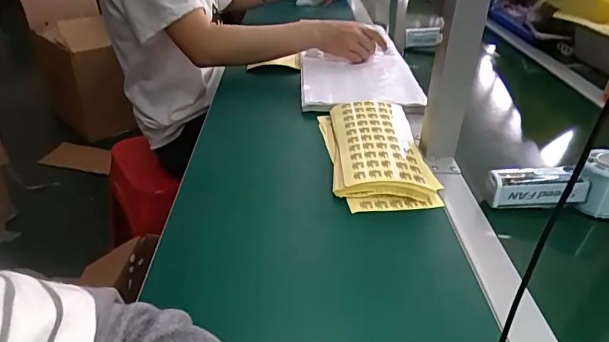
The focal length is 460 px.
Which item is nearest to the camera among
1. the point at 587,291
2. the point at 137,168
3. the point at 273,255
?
the point at 273,255

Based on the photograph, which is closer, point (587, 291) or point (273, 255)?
point (273, 255)

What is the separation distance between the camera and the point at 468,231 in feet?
1.75

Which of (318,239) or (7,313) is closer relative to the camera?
(7,313)

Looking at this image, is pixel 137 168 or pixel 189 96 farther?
pixel 137 168

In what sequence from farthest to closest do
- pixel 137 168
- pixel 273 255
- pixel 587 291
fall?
pixel 137 168, pixel 587 291, pixel 273 255

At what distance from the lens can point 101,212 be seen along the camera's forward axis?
1845 mm

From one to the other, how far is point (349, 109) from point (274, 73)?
11.50 inches

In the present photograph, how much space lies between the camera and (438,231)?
506mm

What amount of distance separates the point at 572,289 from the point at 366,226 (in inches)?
18.40

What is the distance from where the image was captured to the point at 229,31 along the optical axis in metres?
0.77

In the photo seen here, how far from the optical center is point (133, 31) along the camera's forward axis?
0.87 metres

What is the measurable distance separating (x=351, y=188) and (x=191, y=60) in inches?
19.00

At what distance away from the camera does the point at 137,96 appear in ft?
3.19

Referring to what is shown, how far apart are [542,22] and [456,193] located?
600 millimetres

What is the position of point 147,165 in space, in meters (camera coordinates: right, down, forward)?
(-0.371, -0.013, 1.080)

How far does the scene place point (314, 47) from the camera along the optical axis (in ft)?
2.91

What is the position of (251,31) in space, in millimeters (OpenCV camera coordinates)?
(-91, -239, 782)

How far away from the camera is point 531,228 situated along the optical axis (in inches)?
20.83

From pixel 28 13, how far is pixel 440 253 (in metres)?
2.56

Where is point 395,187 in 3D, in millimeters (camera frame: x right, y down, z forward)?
(100, 18, 505)

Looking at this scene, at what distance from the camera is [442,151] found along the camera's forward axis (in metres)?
0.59

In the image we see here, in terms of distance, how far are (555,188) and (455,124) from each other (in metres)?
0.13
